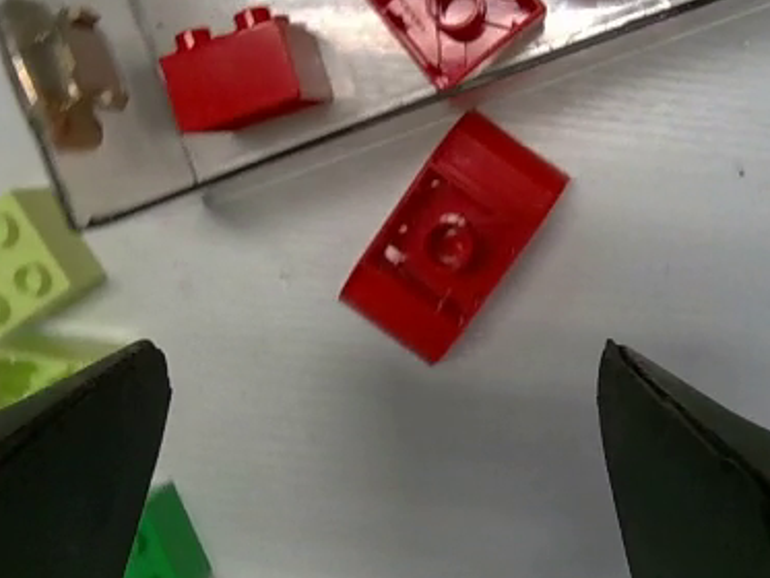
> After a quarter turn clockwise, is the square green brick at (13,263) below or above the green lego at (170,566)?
above
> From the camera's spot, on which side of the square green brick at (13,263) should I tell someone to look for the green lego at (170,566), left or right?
right
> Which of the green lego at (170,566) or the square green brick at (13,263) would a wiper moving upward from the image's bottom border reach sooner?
the green lego
